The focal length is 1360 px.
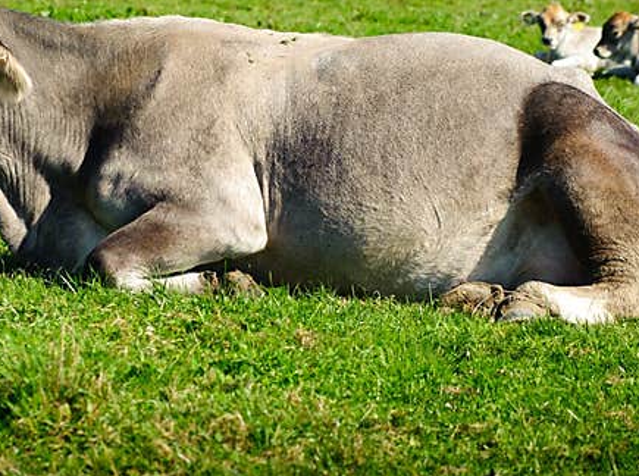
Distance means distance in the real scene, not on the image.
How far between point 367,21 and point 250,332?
1336cm

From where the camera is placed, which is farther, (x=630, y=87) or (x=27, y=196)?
(x=630, y=87)

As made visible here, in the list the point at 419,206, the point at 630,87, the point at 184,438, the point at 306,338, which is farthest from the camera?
the point at 630,87

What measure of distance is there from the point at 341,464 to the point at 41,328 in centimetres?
194

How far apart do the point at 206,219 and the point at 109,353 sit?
1.88 metres

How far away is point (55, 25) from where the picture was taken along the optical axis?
9.26 m

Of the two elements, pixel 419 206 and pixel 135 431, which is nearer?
pixel 135 431

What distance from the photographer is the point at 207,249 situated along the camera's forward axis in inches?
328

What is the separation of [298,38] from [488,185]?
1818 millimetres

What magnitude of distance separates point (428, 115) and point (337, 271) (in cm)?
114

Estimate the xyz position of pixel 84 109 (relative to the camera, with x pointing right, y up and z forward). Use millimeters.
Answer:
(-1562, 856, 8931)

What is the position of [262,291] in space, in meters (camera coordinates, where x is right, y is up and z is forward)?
(-0.36, -0.33, 8.49)

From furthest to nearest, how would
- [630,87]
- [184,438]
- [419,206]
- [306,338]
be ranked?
[630,87]
[419,206]
[306,338]
[184,438]

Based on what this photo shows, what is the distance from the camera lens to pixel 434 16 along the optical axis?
2095cm

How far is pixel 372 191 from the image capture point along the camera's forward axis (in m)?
8.57

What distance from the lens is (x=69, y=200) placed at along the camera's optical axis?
8.87 metres

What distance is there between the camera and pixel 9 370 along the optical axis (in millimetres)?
6213

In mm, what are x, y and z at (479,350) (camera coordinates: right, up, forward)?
(846, -597, 7350)

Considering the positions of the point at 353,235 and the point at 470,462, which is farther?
the point at 353,235

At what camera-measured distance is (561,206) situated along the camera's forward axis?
8.42 meters

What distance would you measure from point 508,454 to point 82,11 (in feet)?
46.0

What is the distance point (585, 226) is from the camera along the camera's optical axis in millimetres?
8379

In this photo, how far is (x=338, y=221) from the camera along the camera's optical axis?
858 cm
